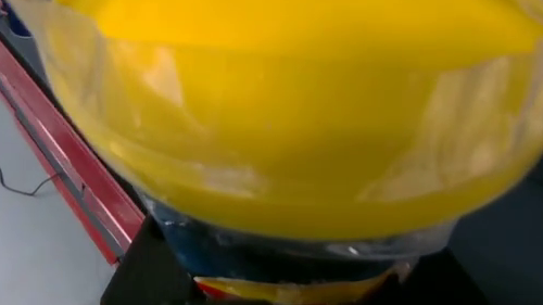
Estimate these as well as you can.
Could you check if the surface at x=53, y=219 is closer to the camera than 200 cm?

yes

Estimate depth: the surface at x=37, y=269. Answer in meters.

roughly 1.128 m

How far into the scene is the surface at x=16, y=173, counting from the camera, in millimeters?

roughly 1319 mm

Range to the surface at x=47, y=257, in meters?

roughly 1.150 m

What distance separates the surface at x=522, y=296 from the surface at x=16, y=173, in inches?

roughly 61.5 in

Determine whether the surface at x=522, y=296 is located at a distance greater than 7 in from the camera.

yes

